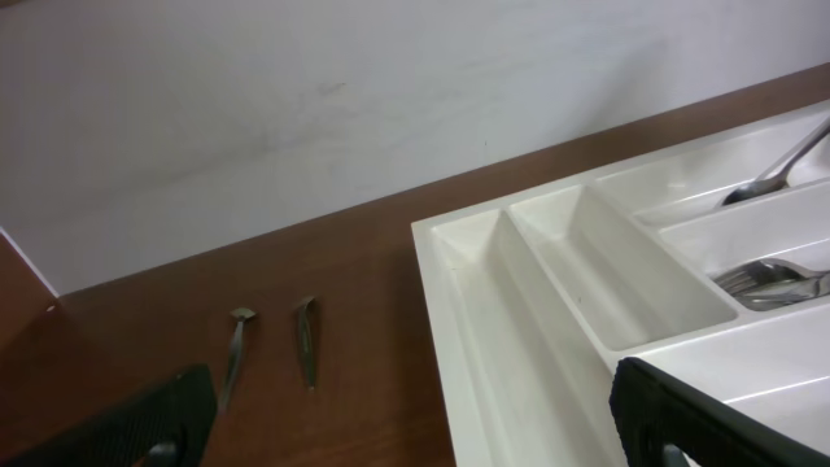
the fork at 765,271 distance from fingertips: 0.32 metres
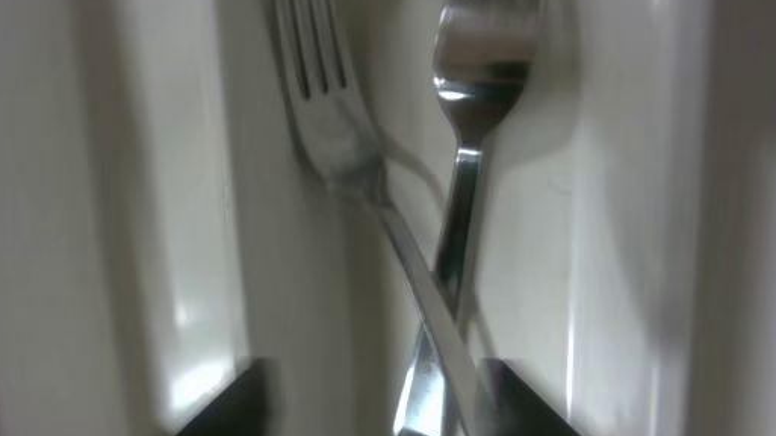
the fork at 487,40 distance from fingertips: 0.10 metres
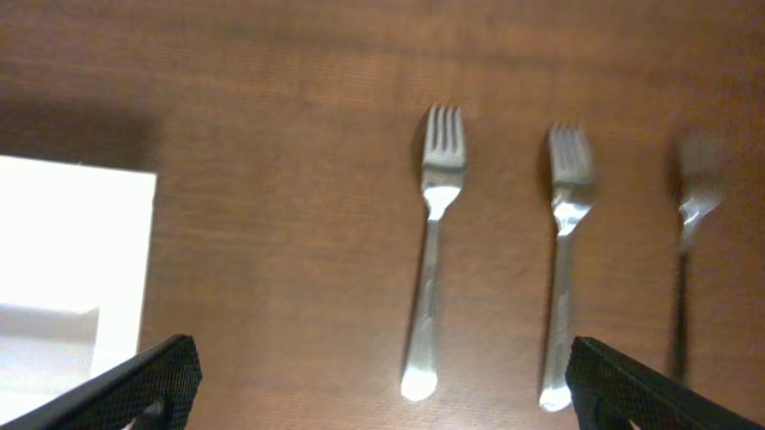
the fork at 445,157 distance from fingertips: 0.18 metres
